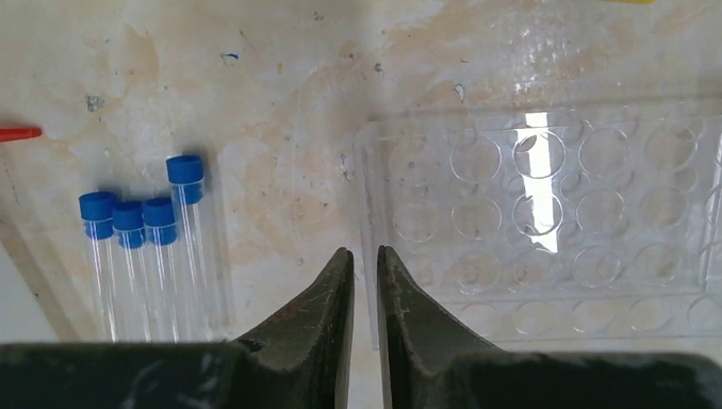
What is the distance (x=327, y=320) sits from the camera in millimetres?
89

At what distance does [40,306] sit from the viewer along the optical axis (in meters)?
0.214

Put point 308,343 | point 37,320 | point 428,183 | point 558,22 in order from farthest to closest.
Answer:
1. point 37,320
2. point 428,183
3. point 558,22
4. point 308,343

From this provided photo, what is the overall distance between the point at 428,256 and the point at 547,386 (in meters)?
0.154

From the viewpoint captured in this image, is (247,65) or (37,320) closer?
(247,65)

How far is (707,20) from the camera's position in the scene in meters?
0.146

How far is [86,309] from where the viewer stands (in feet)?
0.699

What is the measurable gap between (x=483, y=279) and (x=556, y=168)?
0.053 metres

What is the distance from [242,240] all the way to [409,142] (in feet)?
0.262

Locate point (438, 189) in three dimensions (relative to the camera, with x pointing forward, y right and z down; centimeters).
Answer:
(17.6, 3.0, -0.6)

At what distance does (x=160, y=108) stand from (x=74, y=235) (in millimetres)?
72

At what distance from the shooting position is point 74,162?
0.189 meters

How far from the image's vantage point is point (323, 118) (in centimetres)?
17.2

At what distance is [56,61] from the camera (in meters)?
0.175

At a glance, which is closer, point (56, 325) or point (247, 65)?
point (247, 65)

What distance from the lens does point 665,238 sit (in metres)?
0.173

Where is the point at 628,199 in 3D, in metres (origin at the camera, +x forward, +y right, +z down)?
(0.169, 0.101, -0.002)

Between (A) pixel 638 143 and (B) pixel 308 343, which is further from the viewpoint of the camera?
(A) pixel 638 143

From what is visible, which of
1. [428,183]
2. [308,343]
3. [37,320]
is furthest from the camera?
[37,320]

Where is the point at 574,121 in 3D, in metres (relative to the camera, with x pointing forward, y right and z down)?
(0.162, 0.077, -0.030)

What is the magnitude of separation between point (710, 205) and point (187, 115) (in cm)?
20.1

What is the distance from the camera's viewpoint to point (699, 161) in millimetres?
162

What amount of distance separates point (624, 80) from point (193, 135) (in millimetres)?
160
